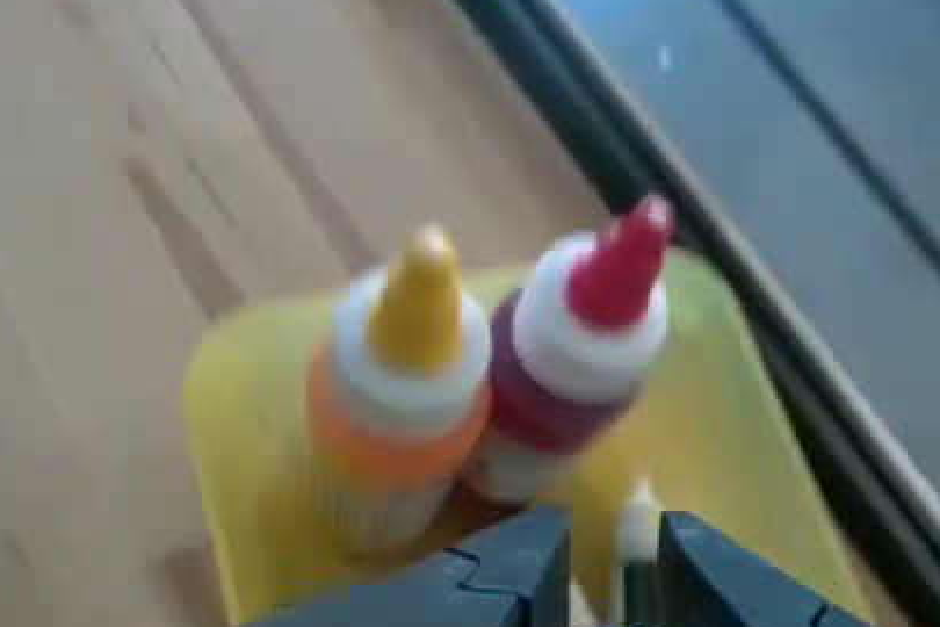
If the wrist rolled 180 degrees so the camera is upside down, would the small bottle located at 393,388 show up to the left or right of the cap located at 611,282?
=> Right.
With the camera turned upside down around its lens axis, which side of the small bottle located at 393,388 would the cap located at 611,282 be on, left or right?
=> Left.
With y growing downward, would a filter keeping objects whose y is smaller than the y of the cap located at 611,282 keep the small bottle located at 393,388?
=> No.
